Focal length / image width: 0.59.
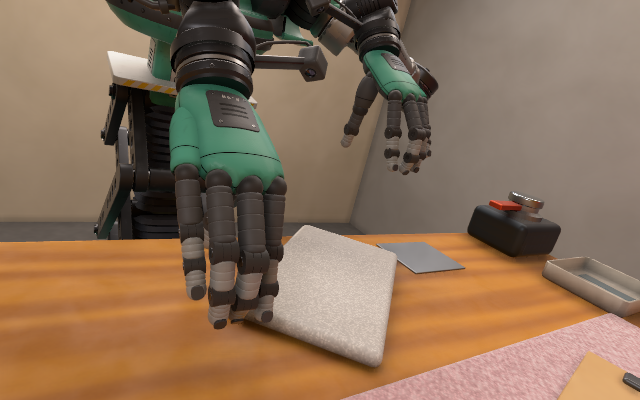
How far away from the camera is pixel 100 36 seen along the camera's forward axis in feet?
5.651

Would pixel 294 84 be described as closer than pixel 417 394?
No

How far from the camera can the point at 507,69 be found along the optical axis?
6.349 feet

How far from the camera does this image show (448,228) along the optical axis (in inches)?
86.39

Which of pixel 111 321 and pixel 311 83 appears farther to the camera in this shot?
pixel 311 83

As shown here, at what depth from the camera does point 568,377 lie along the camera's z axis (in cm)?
33.5

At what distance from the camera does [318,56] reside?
361 mm

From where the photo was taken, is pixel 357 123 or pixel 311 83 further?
pixel 311 83

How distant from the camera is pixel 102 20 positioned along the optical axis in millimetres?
1705

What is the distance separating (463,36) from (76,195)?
7.299ft

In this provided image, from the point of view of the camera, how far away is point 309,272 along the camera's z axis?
15.07 inches

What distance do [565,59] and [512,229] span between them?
1.512 metres

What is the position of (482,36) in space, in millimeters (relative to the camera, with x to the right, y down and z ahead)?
(872, -878, 2058)

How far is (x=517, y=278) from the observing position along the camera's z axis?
543 millimetres

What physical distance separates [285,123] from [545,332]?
209.0cm

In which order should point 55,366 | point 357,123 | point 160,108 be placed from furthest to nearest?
point 160,108
point 357,123
point 55,366

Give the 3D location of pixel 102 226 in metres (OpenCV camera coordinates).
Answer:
(-0.520, 0.063, 0.916)

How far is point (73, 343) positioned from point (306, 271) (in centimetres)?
20.0

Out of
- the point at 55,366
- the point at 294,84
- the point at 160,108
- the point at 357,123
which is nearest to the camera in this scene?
the point at 55,366

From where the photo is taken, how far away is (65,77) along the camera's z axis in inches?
67.41

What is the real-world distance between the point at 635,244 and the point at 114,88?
1.824 meters

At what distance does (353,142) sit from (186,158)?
249.3 cm

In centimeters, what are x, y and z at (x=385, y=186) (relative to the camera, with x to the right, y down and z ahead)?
(45.0, -9.3, 263.2)
